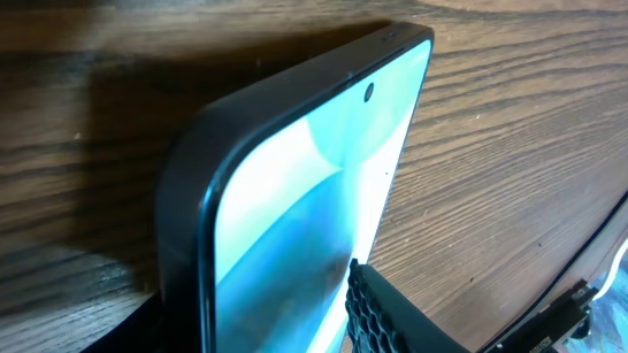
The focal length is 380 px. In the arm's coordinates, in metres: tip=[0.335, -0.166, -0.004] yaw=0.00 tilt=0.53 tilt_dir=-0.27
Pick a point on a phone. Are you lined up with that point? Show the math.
Phone: at (278, 173)
Where the gripper would land: (277, 278)
Gap right in the image ≈ -0.006 m
Gap up in the image ≈ 0.044 m
Image right, in the arm's axes = (cos(yaw), sin(yaw)) = (cos(0.00), sin(0.00)) = (1.000, 0.000)
Image up, in the arm's axes = (-sin(yaw), cos(yaw)) = (0.000, 1.000)
Move = gap right × image right + gap up × image up = -0.006 × (1.000, 0.000) + 0.044 × (0.000, 1.000) = (-0.006, 0.044) m
Target = tip + move = (0.335, -0.166) + (-0.006, 0.044) = (0.329, -0.122) m
Length of the move = √((-0.006)² + 0.044²) = 0.044 m
Lined up (within 0.02 m)? 0.044 ≥ 0.02, so no
